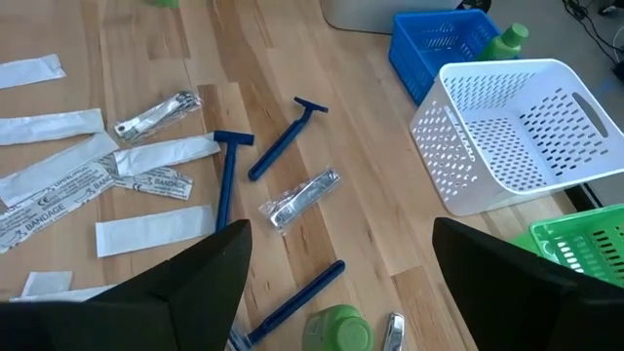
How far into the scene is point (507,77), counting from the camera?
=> Approximately 0.368 meters.
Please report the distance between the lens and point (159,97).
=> I'd say 0.326 meters.
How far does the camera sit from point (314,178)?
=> Its depth is about 0.313 meters.
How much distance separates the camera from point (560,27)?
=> Roughly 2.299 meters from the viewpoint.
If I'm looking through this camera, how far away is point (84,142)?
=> Maybe 0.285 meters.
